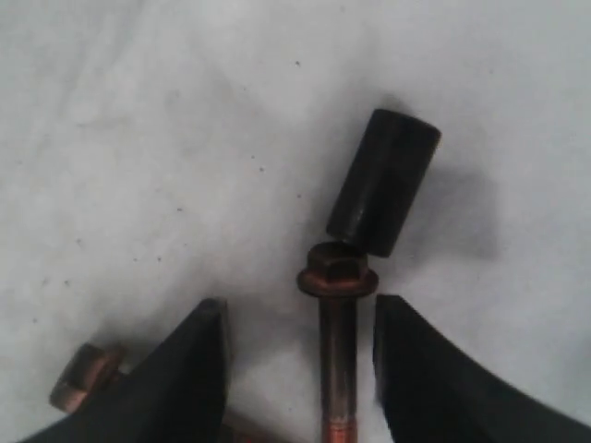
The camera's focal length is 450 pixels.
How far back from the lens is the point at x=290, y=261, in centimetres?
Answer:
12.7 centimetres
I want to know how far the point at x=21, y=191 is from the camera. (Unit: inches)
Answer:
4.4 inches
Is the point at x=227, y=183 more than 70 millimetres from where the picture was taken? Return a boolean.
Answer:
true
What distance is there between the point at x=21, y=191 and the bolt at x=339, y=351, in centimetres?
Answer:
8.8 centimetres
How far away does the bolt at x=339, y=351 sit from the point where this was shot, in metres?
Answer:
0.115 metres
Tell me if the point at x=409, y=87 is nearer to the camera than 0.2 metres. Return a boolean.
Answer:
true
